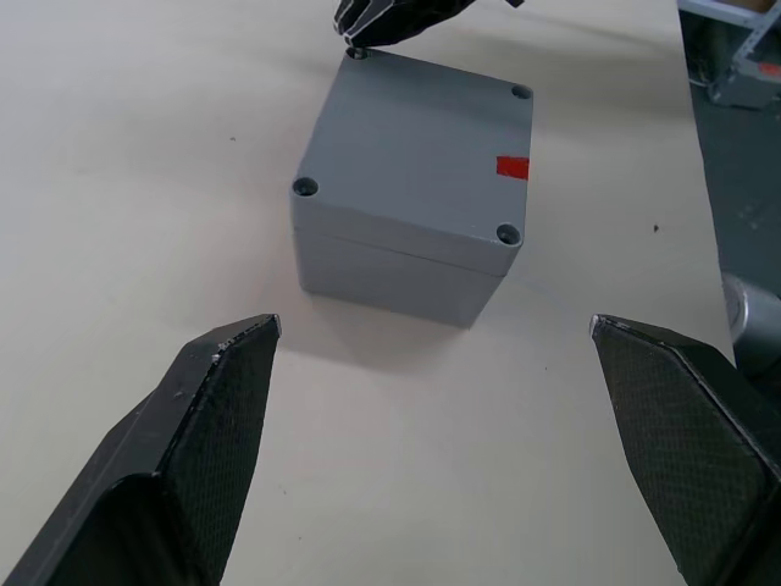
how wide would u say the lid at (430, 149) is

71 millimeters

How far is the lid at (430, 149) from me, looking through this camera?

158 millimeters

